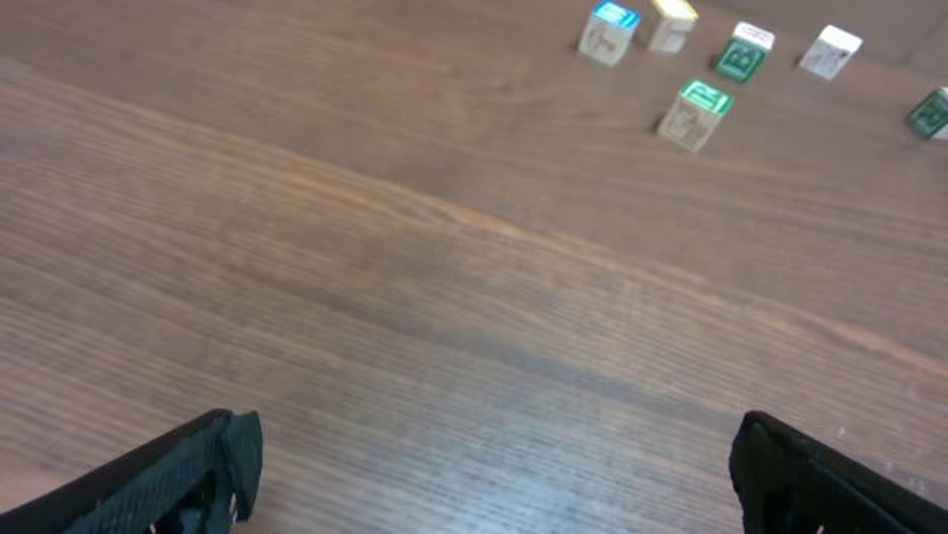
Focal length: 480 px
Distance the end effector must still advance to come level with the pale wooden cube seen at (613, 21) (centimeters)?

Around 31.2 cm to go.

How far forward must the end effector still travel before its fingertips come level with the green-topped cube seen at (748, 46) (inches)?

Approximately 13.3 in.

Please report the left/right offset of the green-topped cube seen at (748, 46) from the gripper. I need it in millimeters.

Something like 211 mm right.

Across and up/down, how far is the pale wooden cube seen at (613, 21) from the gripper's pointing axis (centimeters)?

It's 9.8 cm right and 8.0 cm up in the gripper's frame.

